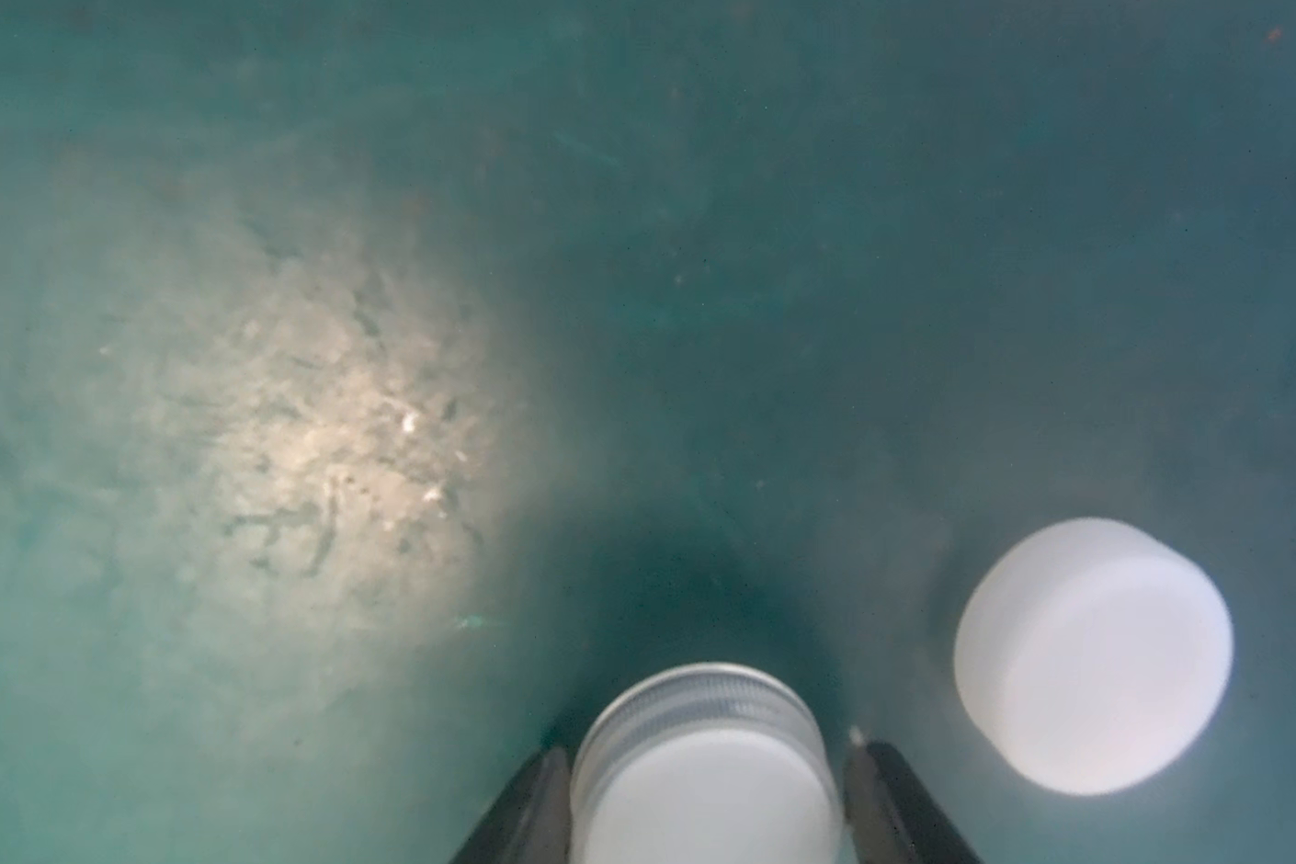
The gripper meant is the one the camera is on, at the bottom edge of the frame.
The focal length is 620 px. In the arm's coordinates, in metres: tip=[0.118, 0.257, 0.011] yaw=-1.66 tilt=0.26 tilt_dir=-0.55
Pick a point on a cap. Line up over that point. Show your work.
Cap: at (707, 858)
Where the gripper would land: (699, 790)
Gap right in the picture ~ 0.000 m
Gap up in the picture ~ 0.000 m
Picture right, in the arm's axes = (cos(yaw), sin(yaw)) = (cos(-1.66), sin(-1.66)) = (-0.089, -0.996)
Picture up, in the arm's axes = (-sin(yaw), cos(yaw)) = (0.996, -0.089)
Move = gap right * picture right + gap up * picture up = 0.000 * (-0.089, -0.996) + 0.000 * (0.996, -0.089) = (0.000, 0.000) m
Goal = tip + move = (0.118, 0.257) + (0.000, 0.000) = (0.118, 0.257) m
Length of the move = sqrt(0.000**2 + 0.000**2) = 0.000 m
Lined up before the move (within 0.02 m)? 0.000 < 0.02, so yes
